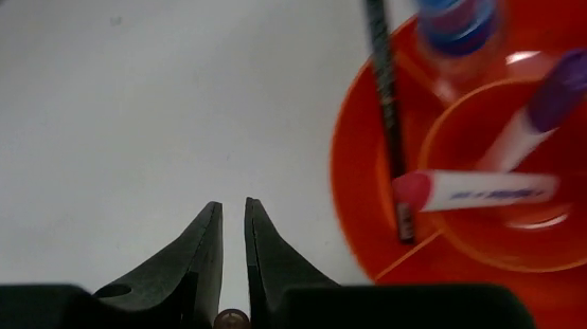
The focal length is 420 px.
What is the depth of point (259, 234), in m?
0.107
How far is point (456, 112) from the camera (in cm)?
14.7
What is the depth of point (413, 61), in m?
0.178
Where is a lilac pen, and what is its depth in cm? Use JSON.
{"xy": [562, 89], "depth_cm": 11.8}
